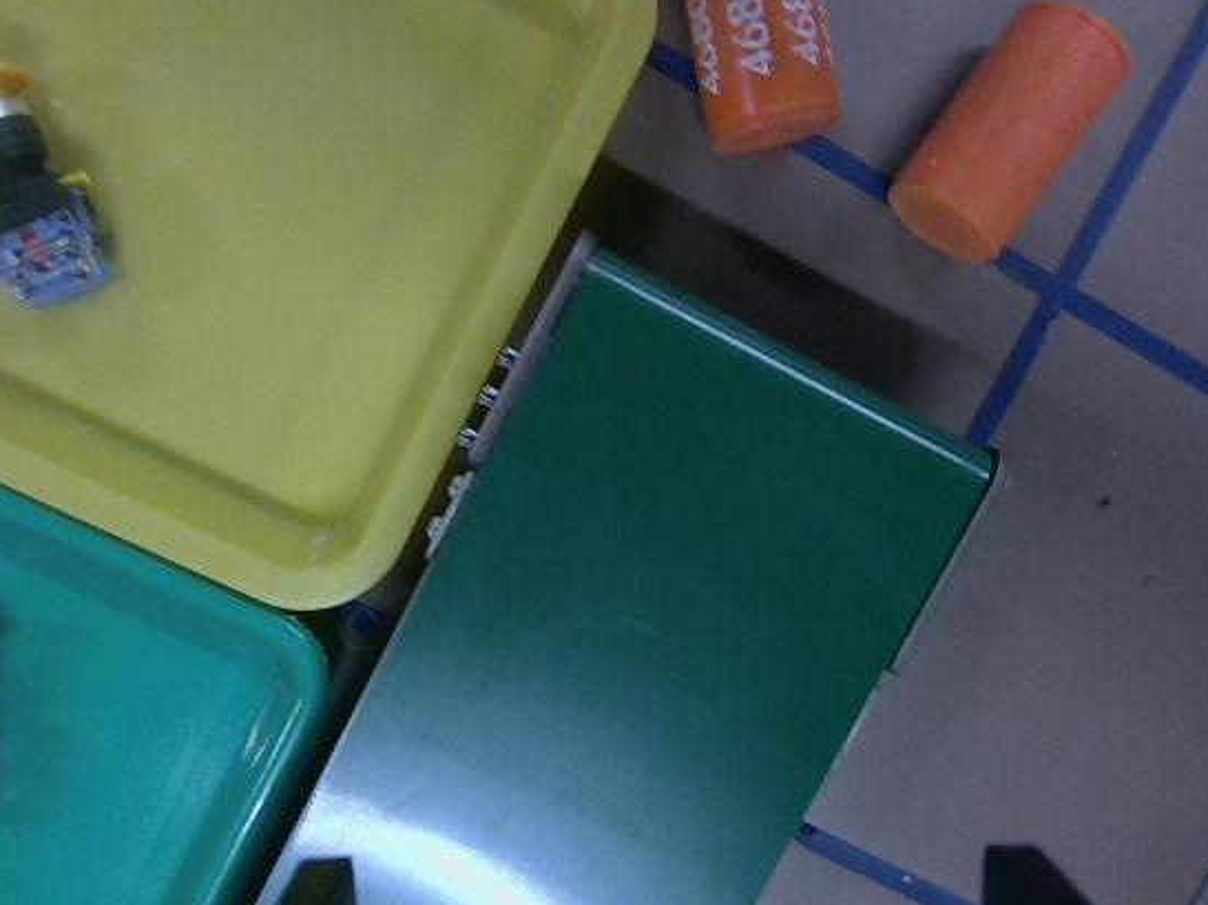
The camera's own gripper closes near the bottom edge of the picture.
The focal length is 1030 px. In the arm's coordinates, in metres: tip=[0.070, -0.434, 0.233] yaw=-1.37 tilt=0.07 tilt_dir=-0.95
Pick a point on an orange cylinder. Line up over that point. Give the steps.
Orange cylinder: at (1032, 96)
Going straight down, the gripper lands at: (592, 642)
Gap right in the picture ≈ 0.156 m
Gap up in the picture ≈ 0.176 m
Picture right, in the arm's axes = (cos(yaw), sin(yaw)) = (cos(-1.37), sin(-1.37)) = (0.199, -0.980)
Picture up, in the arm's axes = (-sin(yaw), cos(yaw)) = (0.980, 0.199)
Move = gap right × picture right + gap up × picture up = 0.156 × (0.199, -0.980) + 0.176 × (0.980, 0.199) = (0.204, -0.118) m
New position = tip + move = (0.070, -0.434) + (0.204, -0.118) = (0.274, -0.552) m
Distance to move = √(0.204² + (-0.118)²) = 0.236 m
Lined up before the move (within 0.02 m)? 0.236 ≥ 0.02, so no
